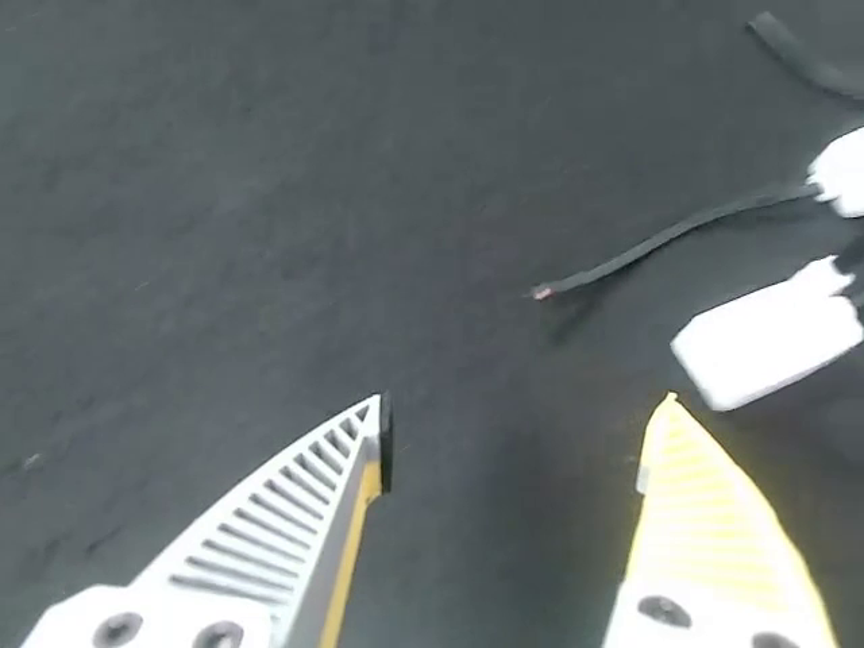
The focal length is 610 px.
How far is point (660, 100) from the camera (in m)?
0.250
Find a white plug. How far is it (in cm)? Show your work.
Position in the image: (753, 344)
Edges: (754, 293), (795, 382)
Span in the image = sqrt((795 - 754)**2 + (382 - 293)**2) = 98 px
Actual span ~ 2.9 cm
Distance = focal length * actual span / span in the image = 610 * 2.9 / 98 = 18.1 cm
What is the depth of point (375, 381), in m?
0.195
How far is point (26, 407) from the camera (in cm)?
19.1
